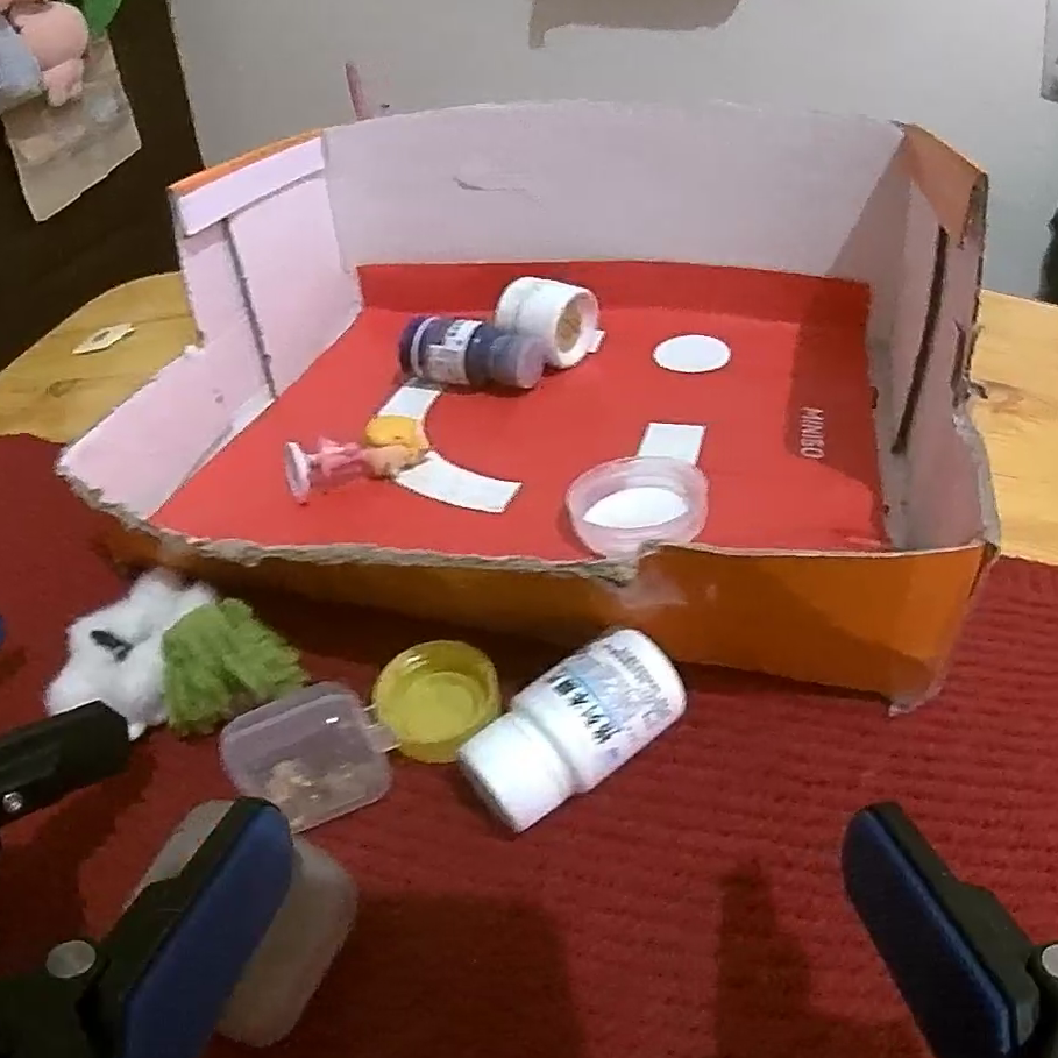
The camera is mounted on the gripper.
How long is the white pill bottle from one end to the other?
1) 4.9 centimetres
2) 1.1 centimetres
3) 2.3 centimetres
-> 1) 4.9 centimetres
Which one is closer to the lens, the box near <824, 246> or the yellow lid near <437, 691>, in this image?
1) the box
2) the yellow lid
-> 2) the yellow lid
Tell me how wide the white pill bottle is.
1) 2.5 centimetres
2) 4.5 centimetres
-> 1) 2.5 centimetres
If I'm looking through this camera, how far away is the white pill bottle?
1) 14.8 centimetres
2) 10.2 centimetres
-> 1) 14.8 centimetres
